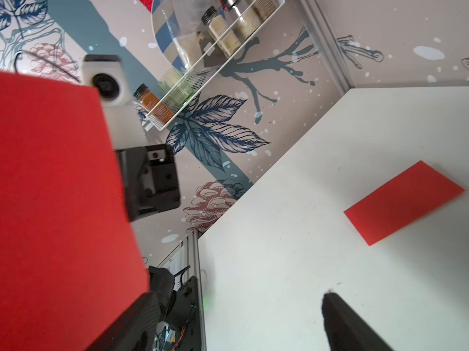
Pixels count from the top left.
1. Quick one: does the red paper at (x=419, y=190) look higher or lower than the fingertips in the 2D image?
Higher.
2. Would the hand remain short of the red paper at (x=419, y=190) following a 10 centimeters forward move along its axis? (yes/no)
Yes.
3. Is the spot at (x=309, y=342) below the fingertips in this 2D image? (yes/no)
Yes.
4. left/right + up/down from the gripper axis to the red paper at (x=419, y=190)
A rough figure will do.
Right by 28 centimeters and down by 7 centimeters.
